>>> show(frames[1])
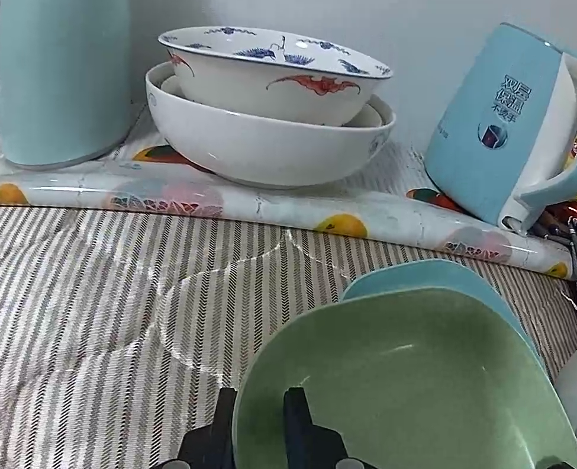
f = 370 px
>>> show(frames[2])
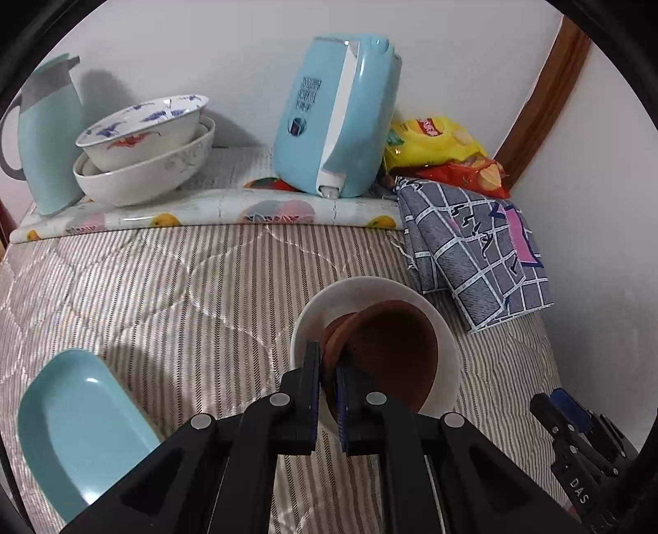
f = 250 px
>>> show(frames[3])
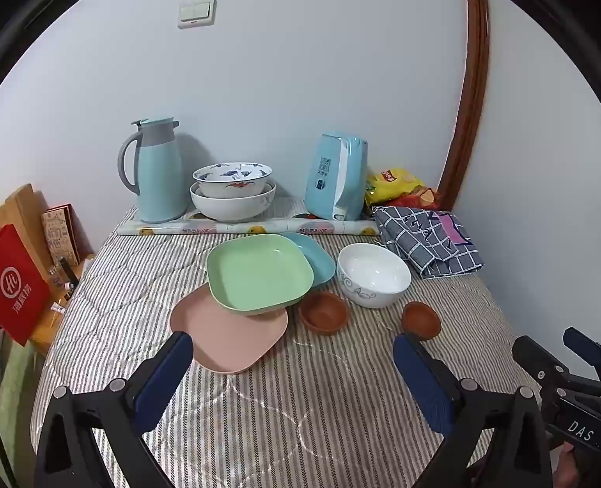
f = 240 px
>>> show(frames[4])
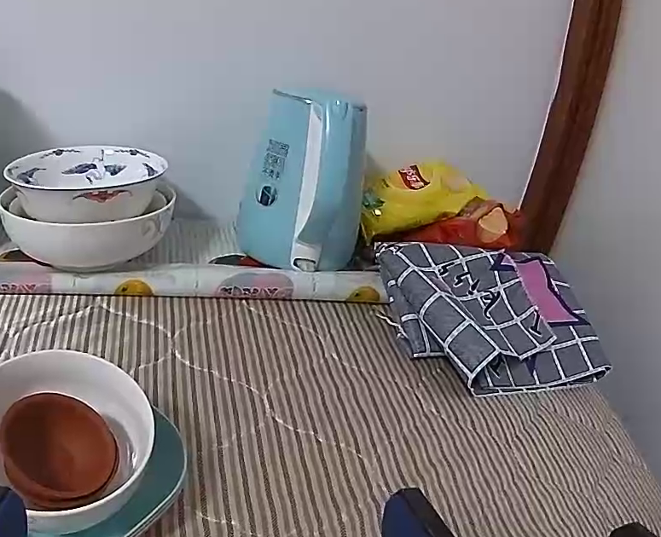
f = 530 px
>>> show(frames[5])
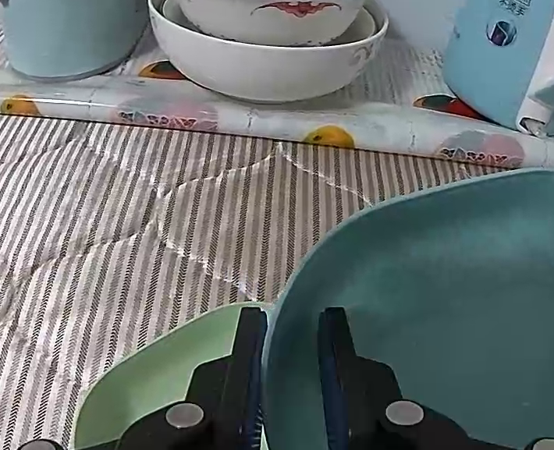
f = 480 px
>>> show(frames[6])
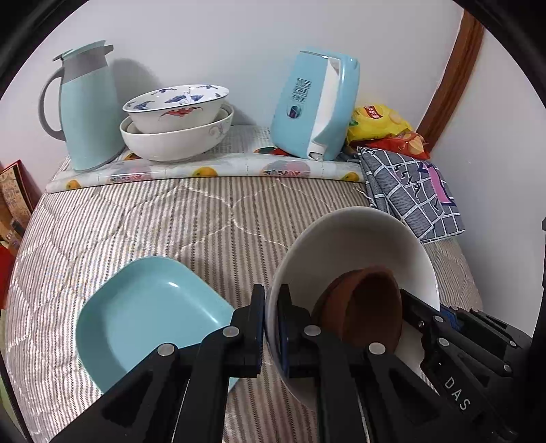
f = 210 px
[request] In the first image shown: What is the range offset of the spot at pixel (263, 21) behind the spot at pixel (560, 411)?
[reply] 21.5 cm farther.
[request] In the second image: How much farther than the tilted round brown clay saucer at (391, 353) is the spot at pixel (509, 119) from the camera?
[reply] It's 21.7 cm deeper.
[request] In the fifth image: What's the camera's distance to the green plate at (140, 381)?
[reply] Around 20.7 cm.
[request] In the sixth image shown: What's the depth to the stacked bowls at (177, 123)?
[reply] 23.5 cm from the camera.
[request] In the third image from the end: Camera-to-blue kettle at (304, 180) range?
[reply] 54.6 cm or so.
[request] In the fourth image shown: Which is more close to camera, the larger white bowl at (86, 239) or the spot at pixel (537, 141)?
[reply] I'd say the larger white bowl at (86, 239).
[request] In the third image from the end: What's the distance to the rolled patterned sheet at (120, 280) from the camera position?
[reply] About 48.6 cm from the camera.
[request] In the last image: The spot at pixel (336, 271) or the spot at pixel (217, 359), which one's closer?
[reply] The spot at pixel (217, 359), I think.
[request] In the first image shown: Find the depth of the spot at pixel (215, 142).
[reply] 21.4 cm or so.
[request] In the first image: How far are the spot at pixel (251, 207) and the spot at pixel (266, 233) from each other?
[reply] Around 2.2 cm.
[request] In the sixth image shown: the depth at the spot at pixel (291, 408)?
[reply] I'd say 15.1 cm.
